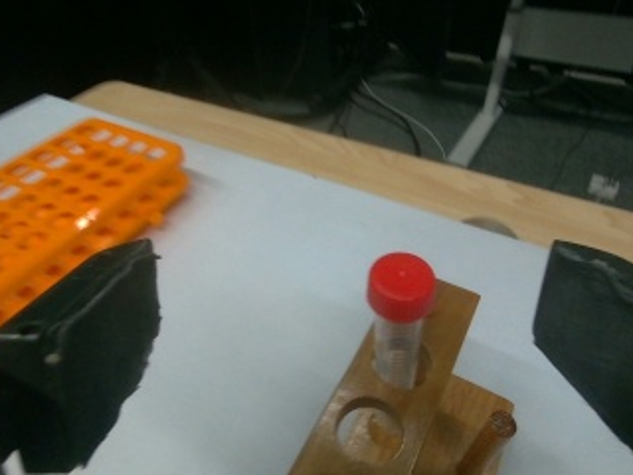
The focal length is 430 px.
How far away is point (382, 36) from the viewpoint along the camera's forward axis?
1.918 meters

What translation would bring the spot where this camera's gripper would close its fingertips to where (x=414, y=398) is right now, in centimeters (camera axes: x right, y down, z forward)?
(3.0, 5.1, 4.0)

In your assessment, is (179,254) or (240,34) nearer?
(179,254)

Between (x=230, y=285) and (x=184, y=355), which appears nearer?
(x=184, y=355)

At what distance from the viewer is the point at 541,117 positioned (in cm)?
160.5

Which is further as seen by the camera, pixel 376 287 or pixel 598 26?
pixel 598 26

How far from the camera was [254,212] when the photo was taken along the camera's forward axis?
0.356 meters

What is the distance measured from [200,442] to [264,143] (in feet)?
1.052

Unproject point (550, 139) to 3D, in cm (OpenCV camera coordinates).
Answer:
(81.1, -34.0, 151.0)

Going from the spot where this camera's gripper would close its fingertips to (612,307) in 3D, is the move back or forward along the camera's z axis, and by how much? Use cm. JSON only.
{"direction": "back", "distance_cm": 4.3}

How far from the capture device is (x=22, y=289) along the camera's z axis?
10.84 inches

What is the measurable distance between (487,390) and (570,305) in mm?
168

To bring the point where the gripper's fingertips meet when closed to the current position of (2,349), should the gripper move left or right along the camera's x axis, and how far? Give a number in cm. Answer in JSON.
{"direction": "left", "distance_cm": 4.6}

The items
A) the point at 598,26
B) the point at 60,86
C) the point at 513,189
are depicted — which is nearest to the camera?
the point at 513,189

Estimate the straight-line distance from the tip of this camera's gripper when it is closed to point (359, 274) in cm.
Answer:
19.6

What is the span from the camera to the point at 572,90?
68.83 inches

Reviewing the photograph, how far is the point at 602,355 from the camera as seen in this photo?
0.071 m

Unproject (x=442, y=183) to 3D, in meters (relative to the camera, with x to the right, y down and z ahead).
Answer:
(0.117, -0.051, 0.407)

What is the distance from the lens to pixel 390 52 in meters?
2.042

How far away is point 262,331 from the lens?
275mm

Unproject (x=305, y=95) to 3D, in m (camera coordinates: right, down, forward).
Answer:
(-0.042, -0.524, 1.589)

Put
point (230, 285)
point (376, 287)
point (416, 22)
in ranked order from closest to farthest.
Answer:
point (376, 287), point (230, 285), point (416, 22)

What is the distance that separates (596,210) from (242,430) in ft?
1.105

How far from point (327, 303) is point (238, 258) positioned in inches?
3.10

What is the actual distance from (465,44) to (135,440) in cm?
207.5

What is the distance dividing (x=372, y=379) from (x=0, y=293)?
0.758ft

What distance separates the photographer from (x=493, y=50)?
74.38 inches
